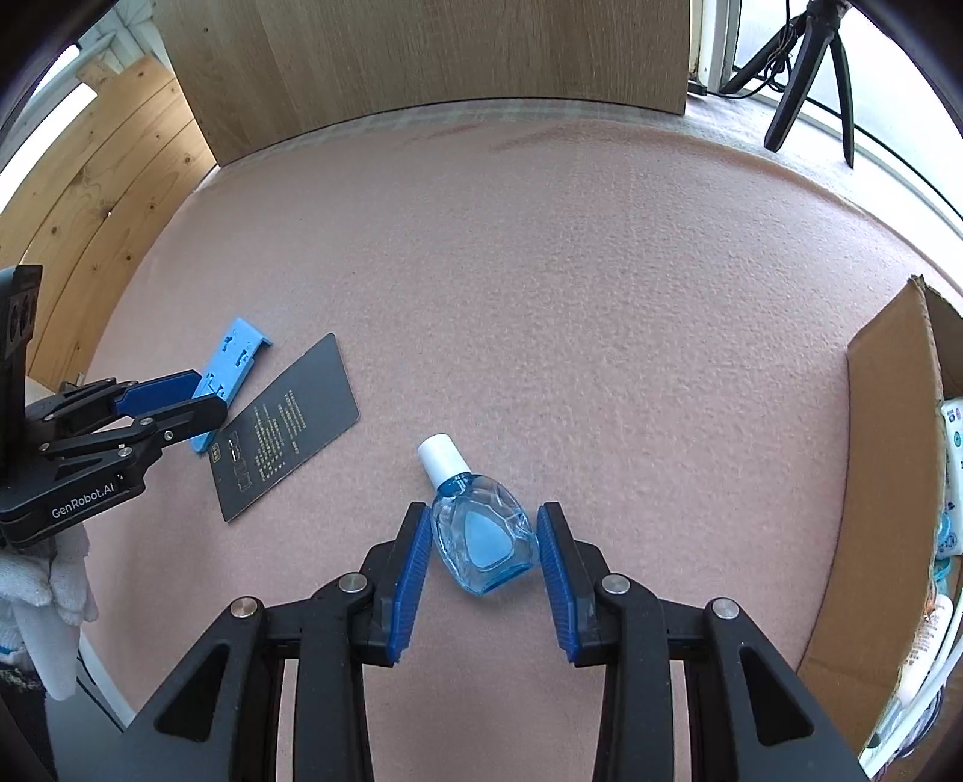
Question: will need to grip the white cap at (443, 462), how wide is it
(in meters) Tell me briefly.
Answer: The white cap at (443, 462): about 0.013 m.

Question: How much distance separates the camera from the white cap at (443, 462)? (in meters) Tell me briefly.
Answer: Maybe 0.127 m.

